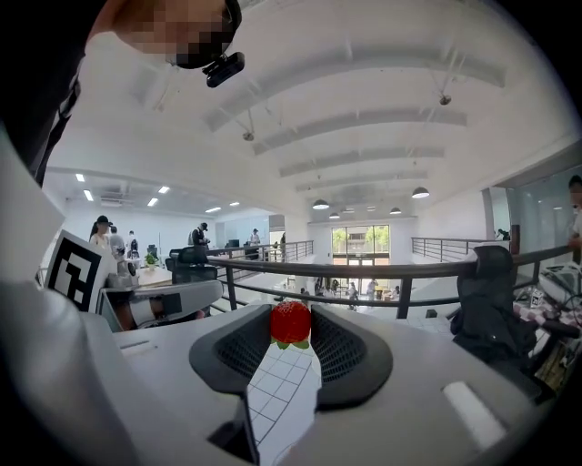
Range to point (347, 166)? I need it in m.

4.14 metres

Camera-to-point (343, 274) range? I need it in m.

0.77 metres

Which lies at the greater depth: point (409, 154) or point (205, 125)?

point (409, 154)

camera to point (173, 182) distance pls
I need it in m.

1.86 metres

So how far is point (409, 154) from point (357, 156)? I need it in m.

1.61 metres

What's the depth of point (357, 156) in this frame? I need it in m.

3.68 metres

